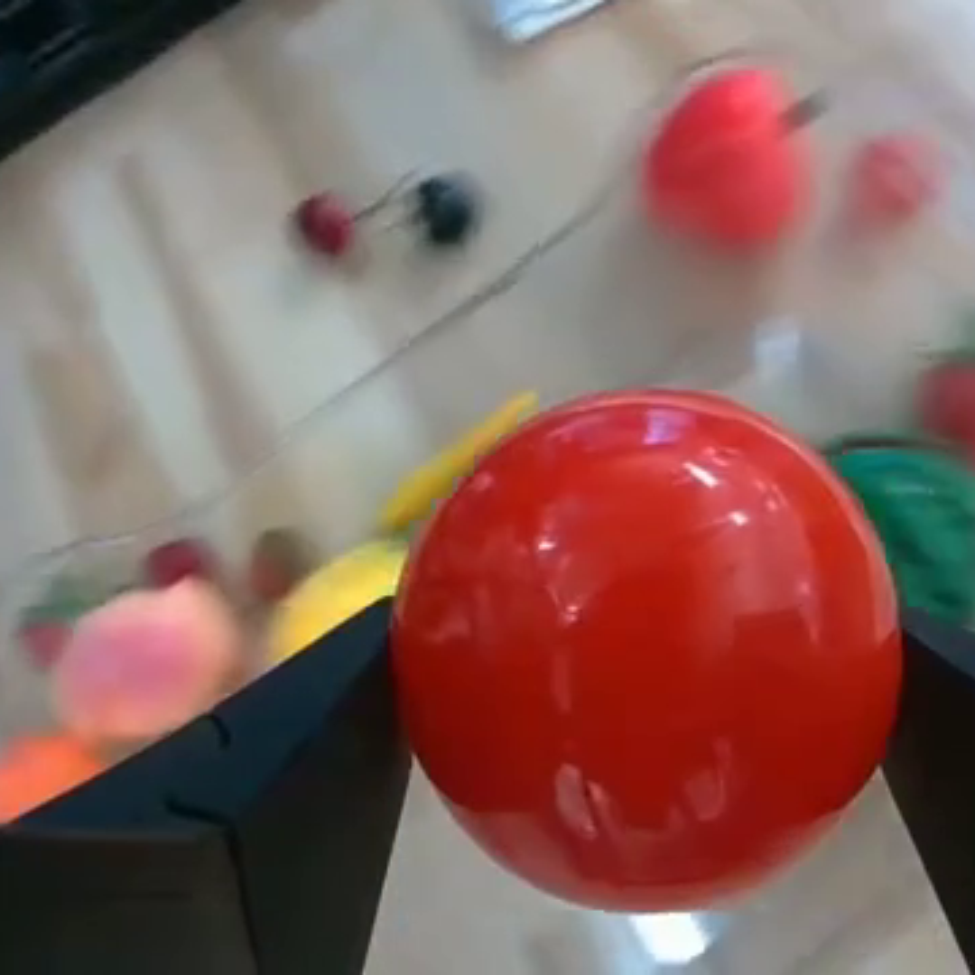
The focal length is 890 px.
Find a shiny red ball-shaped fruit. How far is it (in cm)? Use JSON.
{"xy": [645, 635], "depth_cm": 7.9}
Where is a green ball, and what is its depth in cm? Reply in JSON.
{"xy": [916, 488], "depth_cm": 22.0}
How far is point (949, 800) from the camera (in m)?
0.086
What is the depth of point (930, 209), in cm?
29.7
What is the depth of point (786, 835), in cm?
8.4
